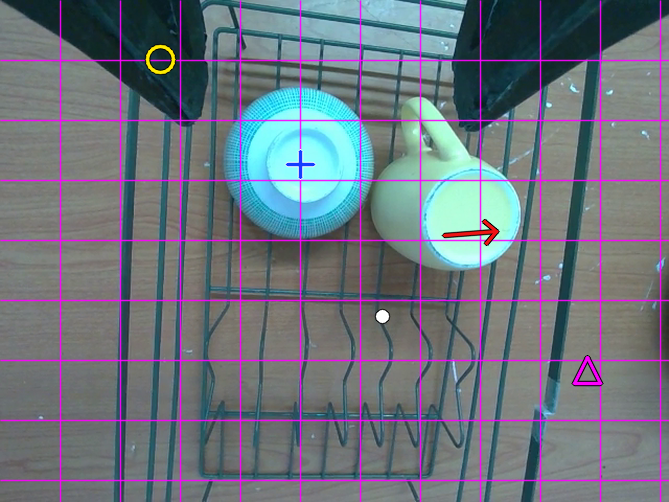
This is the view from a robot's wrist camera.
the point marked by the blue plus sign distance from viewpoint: 257 mm
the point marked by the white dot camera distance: 354 mm
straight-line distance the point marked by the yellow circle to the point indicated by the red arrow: 200 mm
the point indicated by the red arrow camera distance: 228 mm
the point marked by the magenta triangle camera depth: 384 mm
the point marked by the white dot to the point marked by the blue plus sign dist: 160 mm
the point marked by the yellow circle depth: 70 mm
